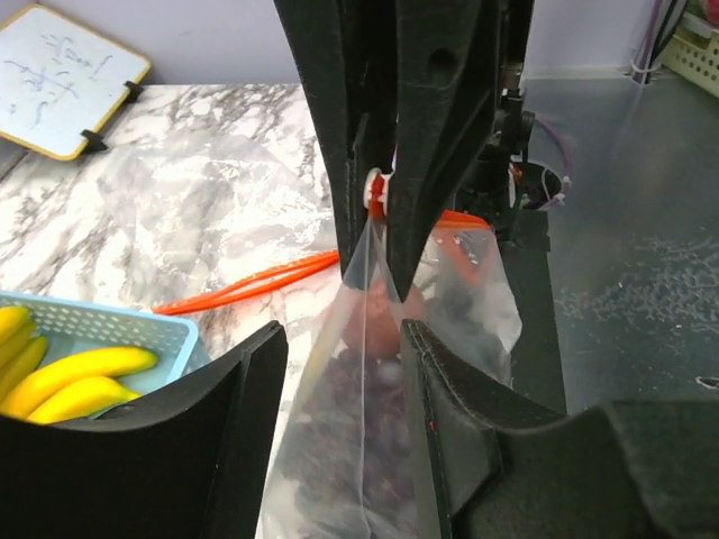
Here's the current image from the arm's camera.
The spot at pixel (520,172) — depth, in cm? 58.9cm
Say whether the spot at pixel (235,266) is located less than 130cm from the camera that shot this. yes
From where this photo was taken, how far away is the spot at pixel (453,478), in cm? 7.4cm
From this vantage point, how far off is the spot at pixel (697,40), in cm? 63.3cm
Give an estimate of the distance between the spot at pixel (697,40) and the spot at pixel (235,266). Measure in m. 0.727m
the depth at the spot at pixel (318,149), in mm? 668mm
